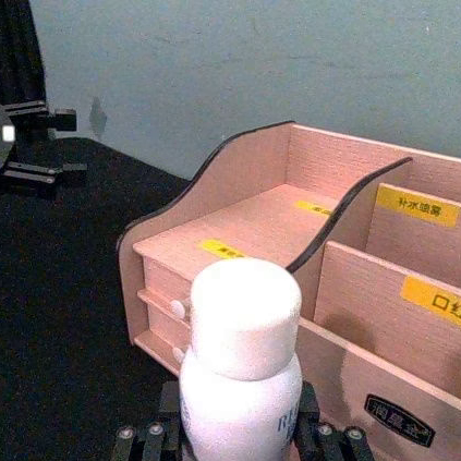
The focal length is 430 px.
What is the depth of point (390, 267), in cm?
22.7
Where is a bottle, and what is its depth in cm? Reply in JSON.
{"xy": [240, 378], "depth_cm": 12.5}
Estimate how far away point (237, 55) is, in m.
0.500
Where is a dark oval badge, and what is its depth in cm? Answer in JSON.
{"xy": [390, 414], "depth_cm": 18.8}
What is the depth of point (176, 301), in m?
0.266
